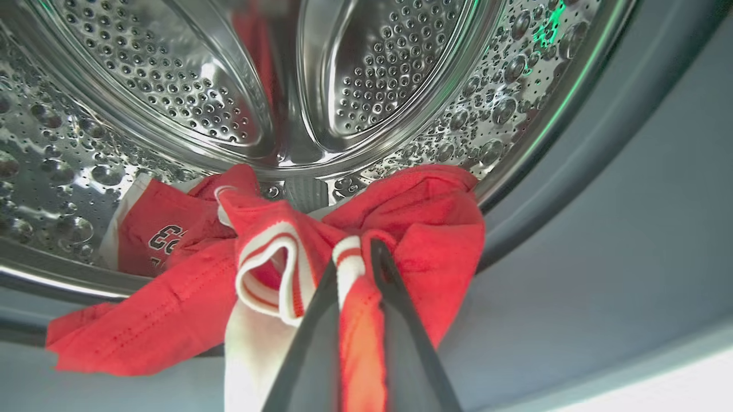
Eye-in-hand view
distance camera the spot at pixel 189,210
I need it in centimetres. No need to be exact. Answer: 26 cm.
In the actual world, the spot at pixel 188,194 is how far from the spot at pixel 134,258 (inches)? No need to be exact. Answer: 3 in.
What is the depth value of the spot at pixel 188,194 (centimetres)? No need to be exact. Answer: 29 cm.
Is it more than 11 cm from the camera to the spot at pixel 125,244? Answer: Yes.
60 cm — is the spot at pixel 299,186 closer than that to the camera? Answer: Yes.
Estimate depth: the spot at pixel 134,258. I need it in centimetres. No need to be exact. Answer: 23 cm.
